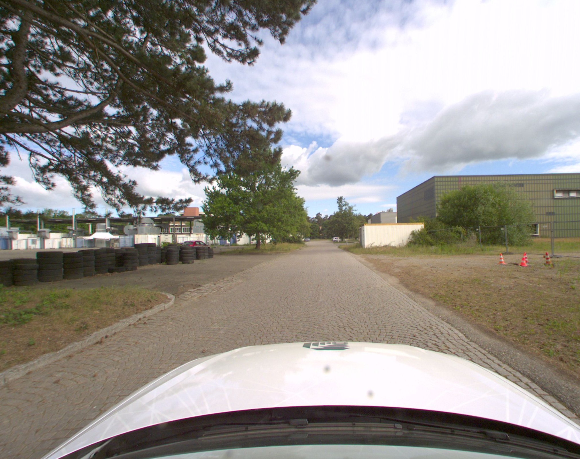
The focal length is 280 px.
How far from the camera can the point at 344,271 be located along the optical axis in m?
11.9

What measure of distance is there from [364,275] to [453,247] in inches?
608

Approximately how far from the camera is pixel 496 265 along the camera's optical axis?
36.2ft

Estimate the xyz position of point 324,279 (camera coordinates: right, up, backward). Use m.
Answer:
(1.29, -1.80, -9.91)

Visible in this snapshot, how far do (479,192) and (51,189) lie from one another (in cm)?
3069

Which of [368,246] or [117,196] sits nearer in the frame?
[117,196]

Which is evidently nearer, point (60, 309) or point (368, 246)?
point (60, 309)

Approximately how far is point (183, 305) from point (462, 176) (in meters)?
44.7

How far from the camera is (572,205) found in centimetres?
3742

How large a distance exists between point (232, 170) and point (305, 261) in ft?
31.2

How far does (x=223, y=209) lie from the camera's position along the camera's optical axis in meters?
27.1

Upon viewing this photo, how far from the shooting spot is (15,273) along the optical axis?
10.8 meters

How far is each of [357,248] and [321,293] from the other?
75.1 feet

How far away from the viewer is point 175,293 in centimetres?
826

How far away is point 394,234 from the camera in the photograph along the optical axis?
27.4m

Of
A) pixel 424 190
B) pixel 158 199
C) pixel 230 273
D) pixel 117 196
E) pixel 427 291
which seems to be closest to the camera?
pixel 427 291

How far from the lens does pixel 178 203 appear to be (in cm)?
1228

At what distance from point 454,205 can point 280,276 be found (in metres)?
24.6

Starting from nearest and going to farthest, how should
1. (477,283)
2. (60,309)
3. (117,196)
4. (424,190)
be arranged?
(60,309)
(477,283)
(117,196)
(424,190)

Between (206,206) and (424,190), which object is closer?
(206,206)

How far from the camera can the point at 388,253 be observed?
2176cm

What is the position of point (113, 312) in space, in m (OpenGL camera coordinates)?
(-3.34, -1.58, -5.74)

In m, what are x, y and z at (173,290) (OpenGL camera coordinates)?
(-3.34, -1.78, -8.54)
